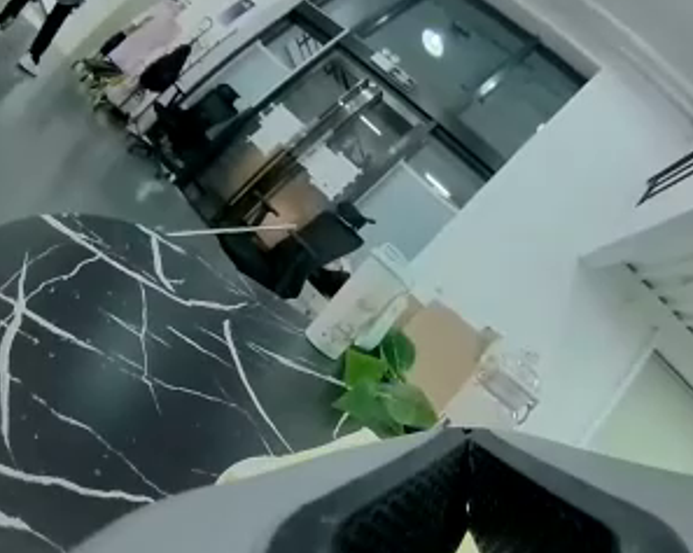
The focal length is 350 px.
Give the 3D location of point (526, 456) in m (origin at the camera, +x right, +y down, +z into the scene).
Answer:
(0.044, 0.049, 0.079)

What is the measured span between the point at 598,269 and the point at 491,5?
11.919 feet

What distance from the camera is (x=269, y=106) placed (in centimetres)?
396.2

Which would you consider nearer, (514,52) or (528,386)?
(528,386)

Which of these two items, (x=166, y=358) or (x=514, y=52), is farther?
(x=514, y=52)

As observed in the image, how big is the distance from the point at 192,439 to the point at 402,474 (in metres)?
0.157

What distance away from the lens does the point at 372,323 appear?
1.790 feet

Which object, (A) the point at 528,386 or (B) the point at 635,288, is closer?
(A) the point at 528,386

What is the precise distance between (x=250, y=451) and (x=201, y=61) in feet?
15.419

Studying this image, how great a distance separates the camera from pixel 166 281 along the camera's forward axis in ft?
1.113

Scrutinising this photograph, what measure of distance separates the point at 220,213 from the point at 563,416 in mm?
4052

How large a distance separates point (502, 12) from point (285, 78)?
2.820 m

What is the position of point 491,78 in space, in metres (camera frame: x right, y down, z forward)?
(1.541, -2.321, 3.470)

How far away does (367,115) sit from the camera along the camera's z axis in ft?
12.215

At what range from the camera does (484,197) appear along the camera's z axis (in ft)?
10.147

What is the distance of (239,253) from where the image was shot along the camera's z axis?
2166mm

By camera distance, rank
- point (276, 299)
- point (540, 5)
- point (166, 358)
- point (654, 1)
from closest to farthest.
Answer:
point (166, 358), point (276, 299), point (654, 1), point (540, 5)

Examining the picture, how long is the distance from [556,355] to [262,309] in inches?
123.64

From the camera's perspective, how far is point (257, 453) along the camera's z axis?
0.735 ft

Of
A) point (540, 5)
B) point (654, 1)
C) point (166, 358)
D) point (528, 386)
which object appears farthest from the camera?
point (540, 5)

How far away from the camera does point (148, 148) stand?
3861mm

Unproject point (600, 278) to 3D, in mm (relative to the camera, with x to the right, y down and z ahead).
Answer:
(2385, 44, 2766)

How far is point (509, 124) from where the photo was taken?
3375 millimetres
